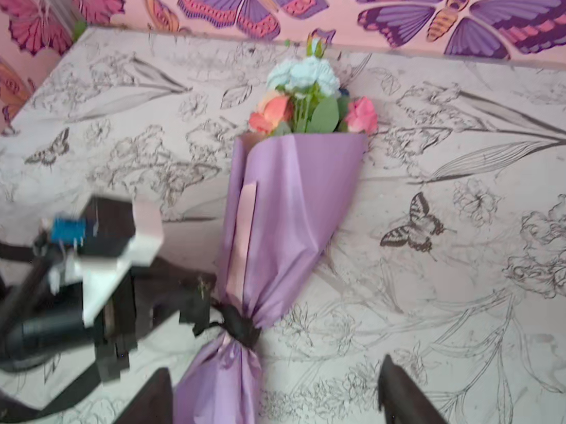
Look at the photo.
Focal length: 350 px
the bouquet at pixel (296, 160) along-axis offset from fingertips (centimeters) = 31.3
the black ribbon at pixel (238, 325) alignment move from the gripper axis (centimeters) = 3.5 left and 19.4 down
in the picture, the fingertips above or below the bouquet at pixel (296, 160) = below
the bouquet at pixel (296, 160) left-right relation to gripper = right
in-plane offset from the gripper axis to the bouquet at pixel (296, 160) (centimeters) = 2.9 right and 6.6 down
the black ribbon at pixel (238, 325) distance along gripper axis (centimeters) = 20.3
